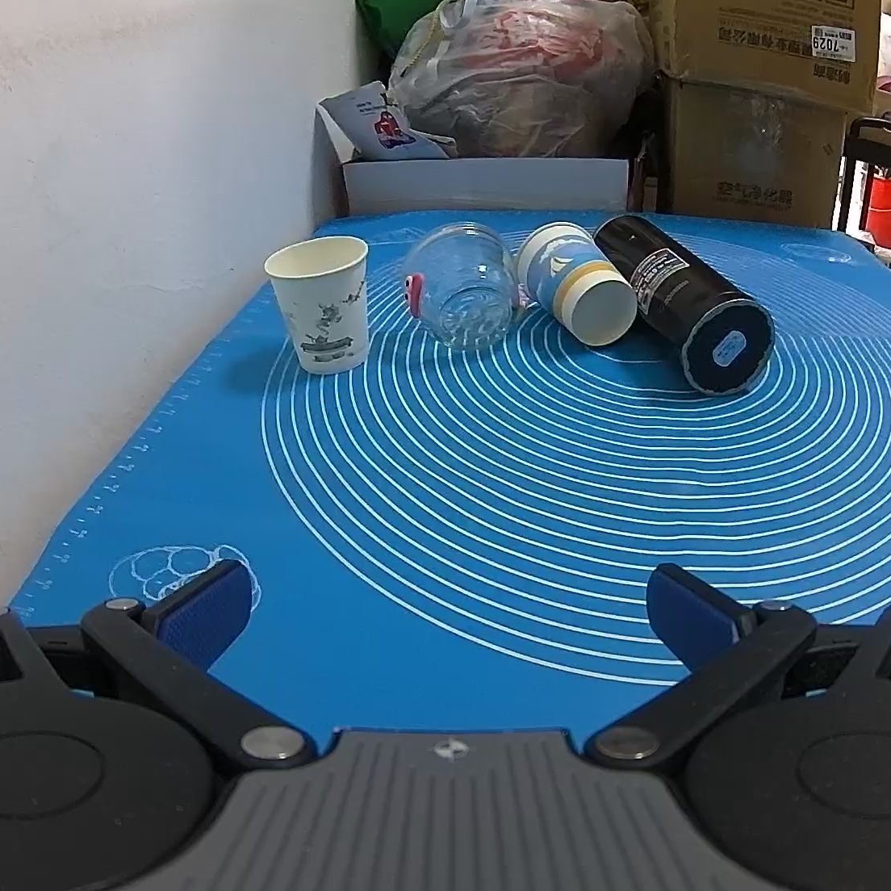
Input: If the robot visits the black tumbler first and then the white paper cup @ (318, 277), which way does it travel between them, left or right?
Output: Left.
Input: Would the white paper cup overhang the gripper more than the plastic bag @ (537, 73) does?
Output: No.
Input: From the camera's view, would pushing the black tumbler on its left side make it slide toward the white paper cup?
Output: No.
